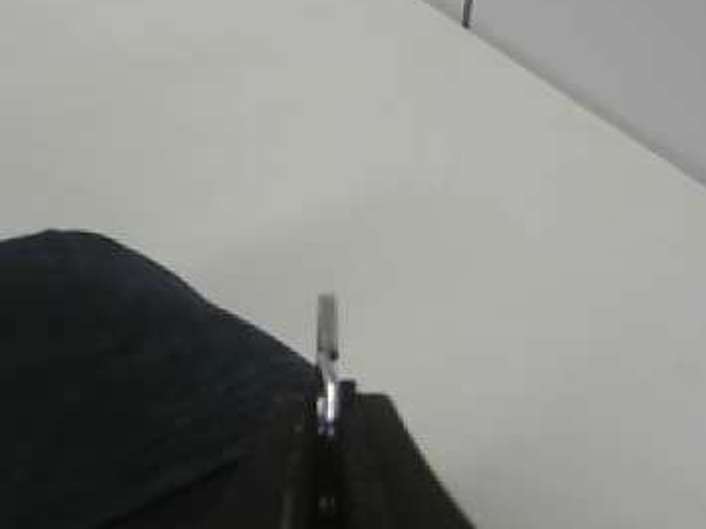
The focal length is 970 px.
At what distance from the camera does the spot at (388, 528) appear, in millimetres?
86 millimetres.

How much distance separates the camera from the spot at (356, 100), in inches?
19.2 inches or so.

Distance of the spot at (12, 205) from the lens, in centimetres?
About 42.7 centimetres.

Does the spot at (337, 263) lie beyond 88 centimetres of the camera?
nope

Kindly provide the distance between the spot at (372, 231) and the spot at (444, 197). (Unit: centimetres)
Approximately 3.9 centimetres.

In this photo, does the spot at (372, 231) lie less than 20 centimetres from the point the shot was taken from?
nope

